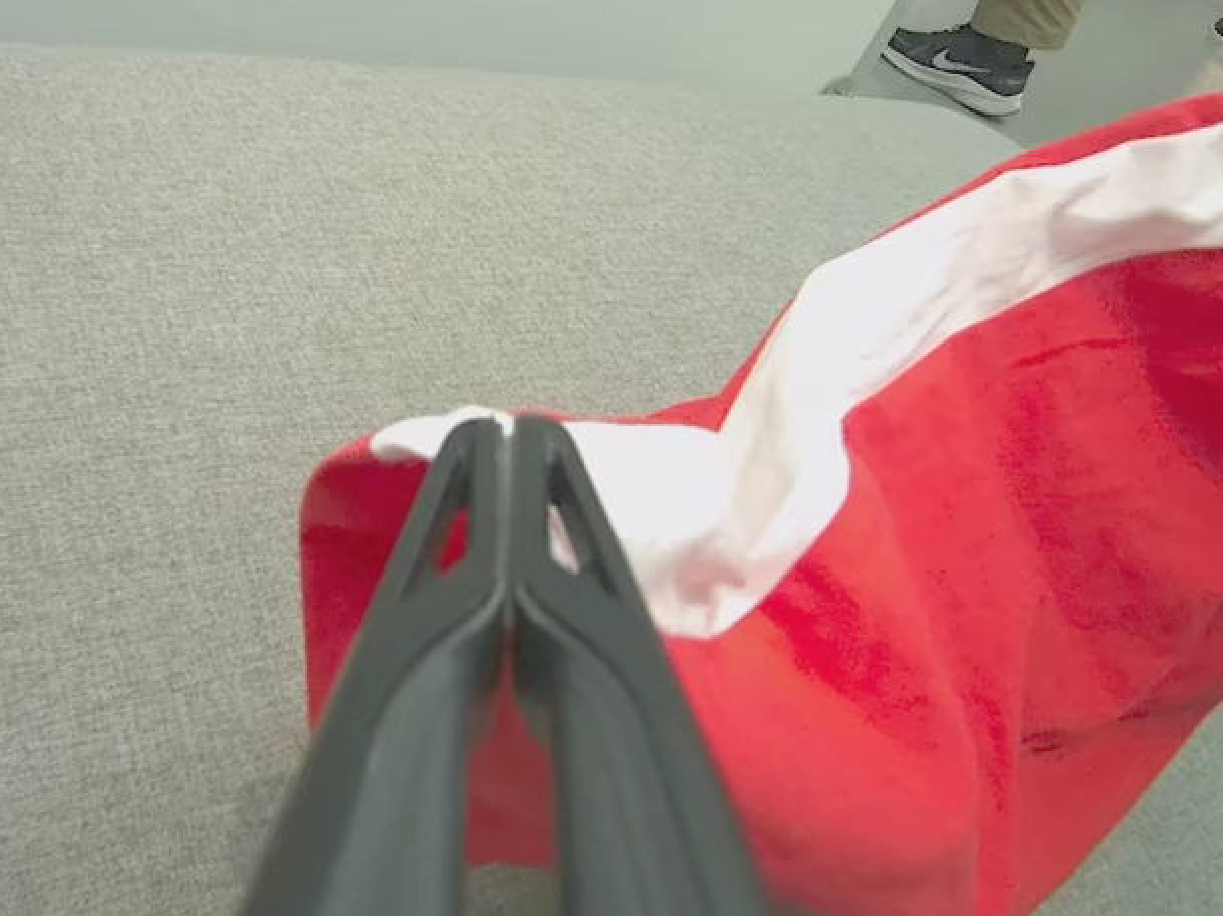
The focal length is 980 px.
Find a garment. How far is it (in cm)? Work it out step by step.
Position in the image: (1013, 513)
Edge pixels: (923, 212), (1204, 716)
Apparent span = √((1204 − 923)² + (716 − 212)²) = 577 px
True span ≈ 13.5 cm
Depth = focal length × true span ÷ apparent span = 980 × 13.5 ÷ 577 = 22.9 cm
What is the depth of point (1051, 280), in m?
0.220
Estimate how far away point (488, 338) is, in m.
0.304
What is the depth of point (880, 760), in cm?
15.4
